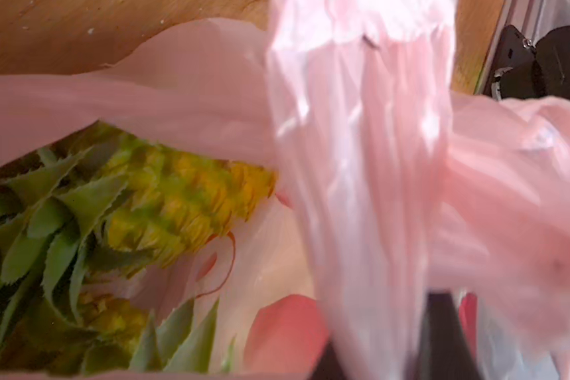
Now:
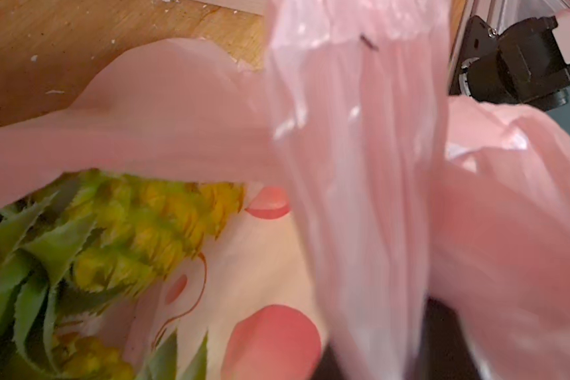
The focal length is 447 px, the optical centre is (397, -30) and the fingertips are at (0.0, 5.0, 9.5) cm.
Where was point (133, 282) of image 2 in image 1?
[161, 249]
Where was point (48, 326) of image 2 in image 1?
[76, 278]
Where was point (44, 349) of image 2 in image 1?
[69, 298]
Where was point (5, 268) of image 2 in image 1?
[38, 213]
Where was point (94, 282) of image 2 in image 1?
[124, 243]
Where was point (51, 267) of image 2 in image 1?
[82, 220]
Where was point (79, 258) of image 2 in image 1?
[111, 217]
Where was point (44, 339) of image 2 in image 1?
[71, 289]
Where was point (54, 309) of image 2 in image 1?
[83, 263]
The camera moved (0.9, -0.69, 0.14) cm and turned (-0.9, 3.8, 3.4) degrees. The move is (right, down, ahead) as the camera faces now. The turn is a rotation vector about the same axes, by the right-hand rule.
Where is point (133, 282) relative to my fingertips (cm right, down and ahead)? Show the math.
In image 1: (161, 249)
Lens distortion: small, but non-square pixels can throw off triangulation
Depth by eye ≈ 23.1 cm
Right of the camera ≈ -13.7 cm
Down from the camera ≈ 15.1 cm
From the fingertips = (right, down, depth) - fingertips = (-13.7, 15.1, 23.1) - (0.0, 5.0, 9.5) = (-13.7, 10.1, 13.6) cm
Would closing now pinch that exact spot? no
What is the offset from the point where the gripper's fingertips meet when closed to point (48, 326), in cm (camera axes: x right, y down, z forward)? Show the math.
In image 1: (76, 278)
Lens distortion: small, but non-square pixels can throw off triangulation
Depth by eye ≈ 19.7 cm
Right of the camera ≈ -15.4 cm
Down from the camera ≈ 14.7 cm
From the fingertips = (right, down, depth) - fingertips = (-15.4, 14.7, 19.7) - (0.0, 5.0, 9.5) = (-15.4, 9.7, 10.2) cm
Would closing now pinch that exact spot? no
